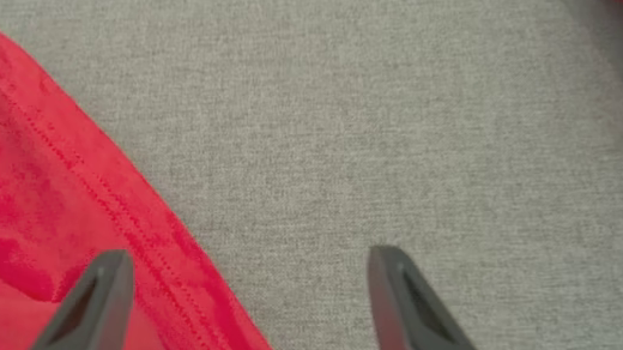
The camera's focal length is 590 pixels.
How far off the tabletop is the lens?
Approximately 7.2 in.
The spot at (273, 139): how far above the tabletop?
Approximately 0.0 in.
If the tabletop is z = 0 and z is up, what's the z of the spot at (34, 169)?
Approximately 1.0 in.
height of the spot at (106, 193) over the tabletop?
Approximately 0.7 in.
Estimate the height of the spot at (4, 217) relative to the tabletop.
Approximately 0.9 in.
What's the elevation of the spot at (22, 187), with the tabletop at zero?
Approximately 1.0 in.
